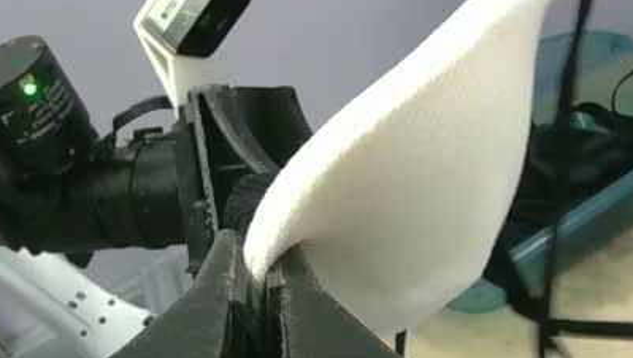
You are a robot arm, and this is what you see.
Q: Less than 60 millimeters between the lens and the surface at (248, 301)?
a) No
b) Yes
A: a
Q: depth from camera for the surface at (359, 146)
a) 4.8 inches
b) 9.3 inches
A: a
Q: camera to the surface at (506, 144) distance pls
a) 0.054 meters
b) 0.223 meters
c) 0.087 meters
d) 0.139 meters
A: d
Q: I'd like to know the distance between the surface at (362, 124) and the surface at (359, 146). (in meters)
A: 0.004 meters
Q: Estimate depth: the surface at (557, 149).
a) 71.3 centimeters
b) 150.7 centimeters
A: a
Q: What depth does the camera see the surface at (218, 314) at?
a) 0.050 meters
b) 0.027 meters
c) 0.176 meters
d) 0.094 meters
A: d
